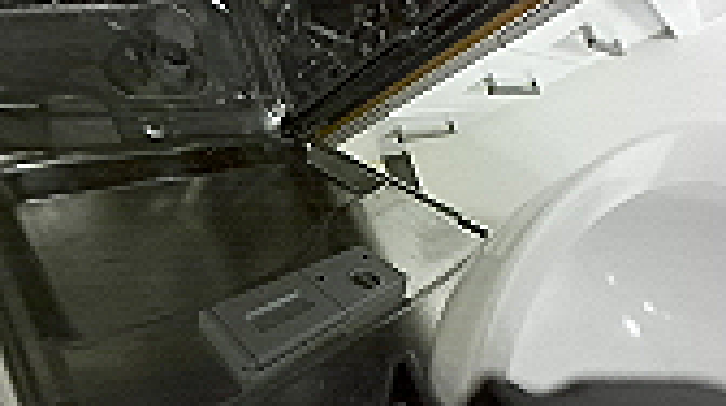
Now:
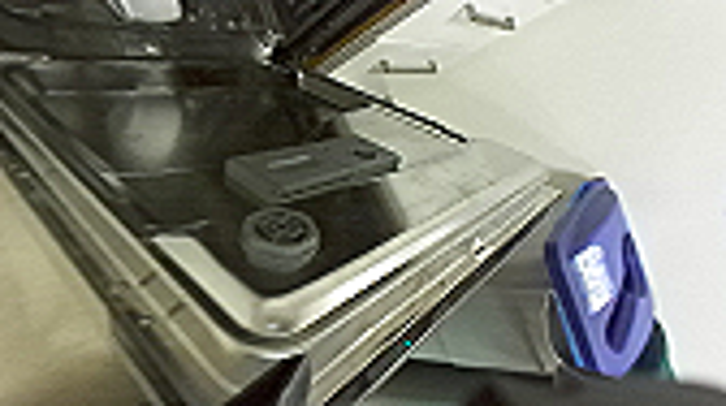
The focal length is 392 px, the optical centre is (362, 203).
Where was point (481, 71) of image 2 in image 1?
[503, 129]
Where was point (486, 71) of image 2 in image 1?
[508, 129]
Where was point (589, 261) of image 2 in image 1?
hidden
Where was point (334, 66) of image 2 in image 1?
[345, 138]
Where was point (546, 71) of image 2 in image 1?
[574, 132]
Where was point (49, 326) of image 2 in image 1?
out of view
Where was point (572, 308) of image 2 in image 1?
out of view
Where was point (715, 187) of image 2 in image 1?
out of view
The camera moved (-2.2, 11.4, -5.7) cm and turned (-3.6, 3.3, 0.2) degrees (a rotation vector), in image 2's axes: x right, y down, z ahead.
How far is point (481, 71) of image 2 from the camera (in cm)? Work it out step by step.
Match in image 1: (503, 129)
Lens distortion: small
Without the rotation = (503, 129) rotated by (3.6, -3.3, -0.2) degrees = (479, 104)
Parallax in y = 104 - 71 = 33 px
Pixels from centre = 104 - 203 = -99 px
Depth = (focal length × move down - pixels from centre × move ahead) / parallax = (392 × 11.4 - (-99) × (-5.7)) / 33 = (4468.8 - 564.3) / 33 = 3904.5 / 33 = 118.3 cm
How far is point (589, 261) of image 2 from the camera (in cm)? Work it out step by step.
Match in image 1: hidden, so can't triangulate
Depth by eye ≈ 68.2 cm
